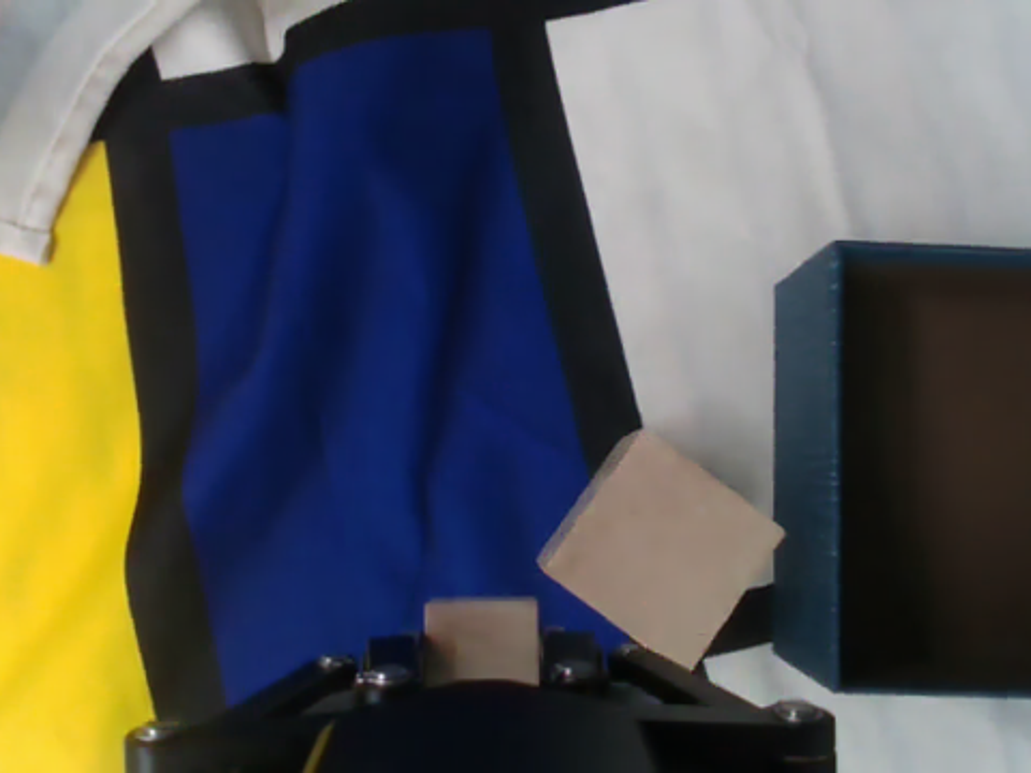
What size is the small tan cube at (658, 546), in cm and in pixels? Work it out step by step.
Real size ≈ 6.1 cm
Edge pixels: (585, 493), (735, 602)
Apparent size = √((735 − 585)² + (602 − 493)²) = 185 px
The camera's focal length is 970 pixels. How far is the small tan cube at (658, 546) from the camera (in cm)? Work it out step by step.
Depth = focal length × real size / apparent size = 970 × 6.1 / 185 = 32.0 cm
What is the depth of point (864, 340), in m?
0.39
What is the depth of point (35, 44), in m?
0.37
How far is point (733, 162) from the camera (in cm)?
40.2
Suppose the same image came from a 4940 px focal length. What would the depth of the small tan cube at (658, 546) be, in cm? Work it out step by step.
Depth = focal length × real size / apparent size = 4940 × 6.1 / 185 = 162.9 cm
